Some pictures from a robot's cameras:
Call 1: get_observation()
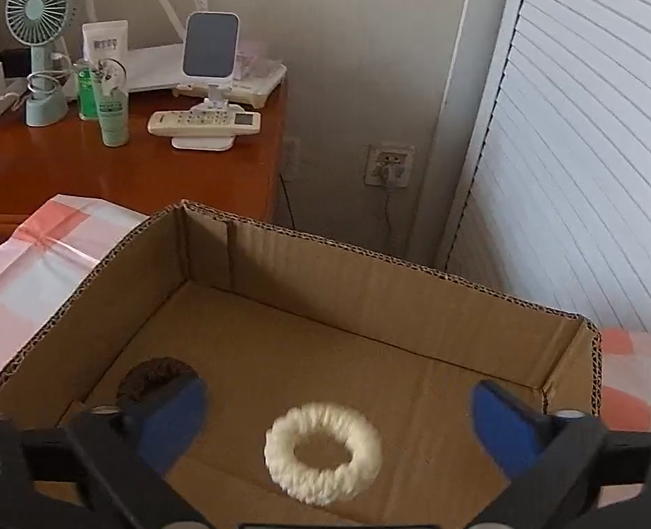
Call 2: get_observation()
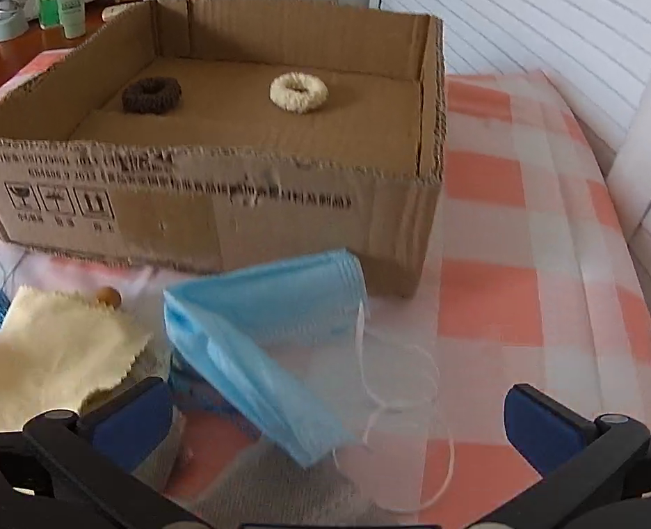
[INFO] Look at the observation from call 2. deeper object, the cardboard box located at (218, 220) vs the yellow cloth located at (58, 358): cardboard box
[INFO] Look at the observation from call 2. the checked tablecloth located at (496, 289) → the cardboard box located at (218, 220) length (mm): 147
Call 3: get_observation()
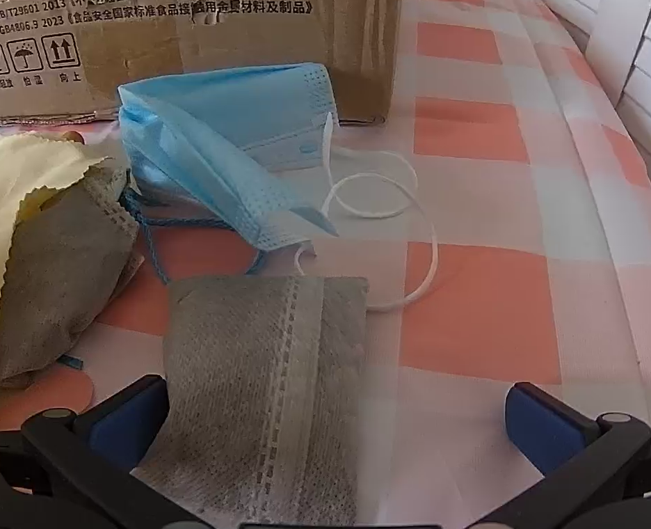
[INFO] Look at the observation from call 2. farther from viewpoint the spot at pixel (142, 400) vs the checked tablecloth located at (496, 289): checked tablecloth located at (496, 289)
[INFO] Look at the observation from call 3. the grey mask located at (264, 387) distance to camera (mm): 143
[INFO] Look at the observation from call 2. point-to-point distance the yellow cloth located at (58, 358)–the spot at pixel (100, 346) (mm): 21
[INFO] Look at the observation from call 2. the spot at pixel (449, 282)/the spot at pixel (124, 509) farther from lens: spot at pixel (449, 282)
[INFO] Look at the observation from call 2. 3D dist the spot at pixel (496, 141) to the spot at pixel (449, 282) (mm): 156
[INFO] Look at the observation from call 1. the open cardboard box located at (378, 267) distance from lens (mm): 273
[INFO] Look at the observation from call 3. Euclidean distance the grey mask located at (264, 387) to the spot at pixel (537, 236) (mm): 122
